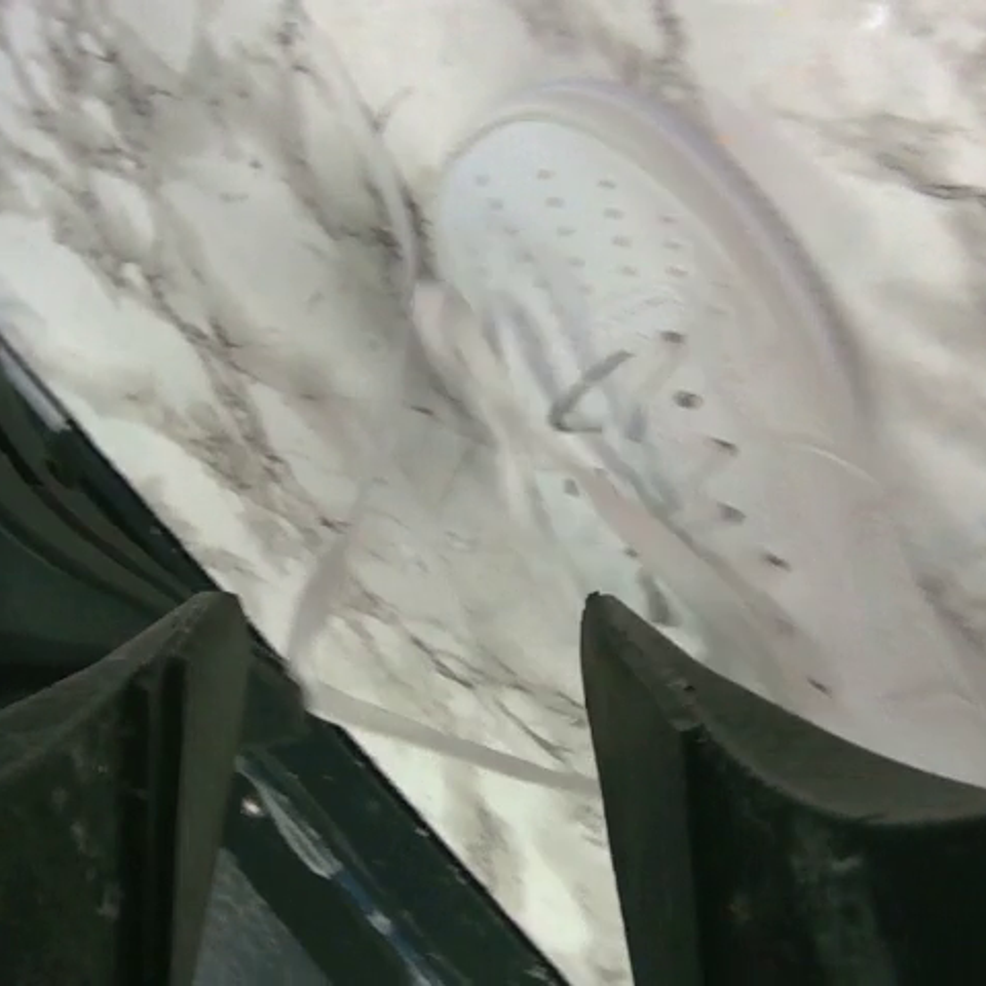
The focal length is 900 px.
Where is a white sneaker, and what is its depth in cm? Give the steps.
Location: (633, 333)
Edge pixels: (573, 561), (868, 398)
Span in the image = sqrt((868 - 573)^2 + (561 - 398)^2) = 337 px
Physical span: about 10.5 cm
Depth = focal length * physical span / span in the image = 900 * 10.5 / 337 = 28.0 cm
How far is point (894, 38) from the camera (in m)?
0.21
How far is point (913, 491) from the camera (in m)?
0.24
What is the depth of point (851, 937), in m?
0.06
